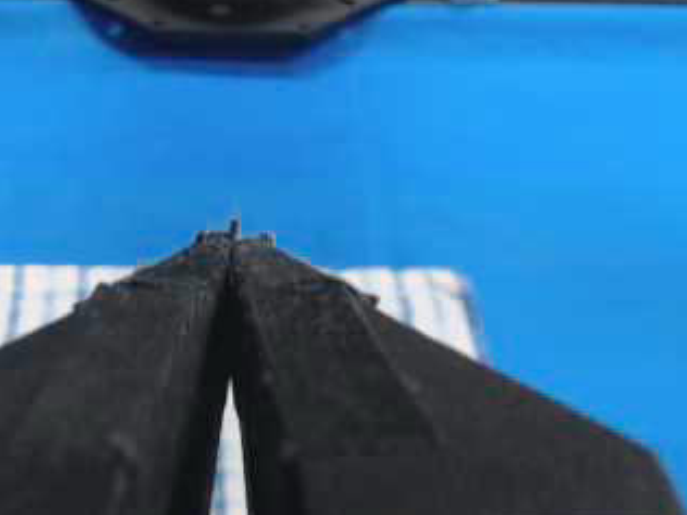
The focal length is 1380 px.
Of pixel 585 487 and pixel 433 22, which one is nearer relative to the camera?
pixel 585 487

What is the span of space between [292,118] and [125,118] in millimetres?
76

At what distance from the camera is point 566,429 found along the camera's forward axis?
0.075 m

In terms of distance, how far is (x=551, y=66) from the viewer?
0.684m

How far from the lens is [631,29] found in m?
0.712

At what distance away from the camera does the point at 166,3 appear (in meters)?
0.665

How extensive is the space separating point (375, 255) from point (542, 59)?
0.612 feet

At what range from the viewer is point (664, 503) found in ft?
0.215

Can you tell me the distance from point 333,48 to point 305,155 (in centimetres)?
9.2

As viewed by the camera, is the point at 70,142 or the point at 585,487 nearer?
the point at 585,487

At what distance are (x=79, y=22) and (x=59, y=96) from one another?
0.221 ft

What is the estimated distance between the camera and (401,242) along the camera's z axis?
1.846 ft

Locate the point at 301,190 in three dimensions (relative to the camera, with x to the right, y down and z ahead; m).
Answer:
(-0.018, -0.029, 0.587)

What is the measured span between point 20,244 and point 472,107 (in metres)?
0.228

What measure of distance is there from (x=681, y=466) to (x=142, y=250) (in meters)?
0.437

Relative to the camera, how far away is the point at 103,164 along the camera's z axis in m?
0.588

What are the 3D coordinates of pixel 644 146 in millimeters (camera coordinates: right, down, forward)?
(135, -50, 637)

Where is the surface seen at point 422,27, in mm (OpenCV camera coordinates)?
(40, -117, 704)

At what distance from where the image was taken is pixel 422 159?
61.4 centimetres

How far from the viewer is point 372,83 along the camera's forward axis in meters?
0.661

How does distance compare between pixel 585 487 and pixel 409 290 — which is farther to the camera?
pixel 409 290
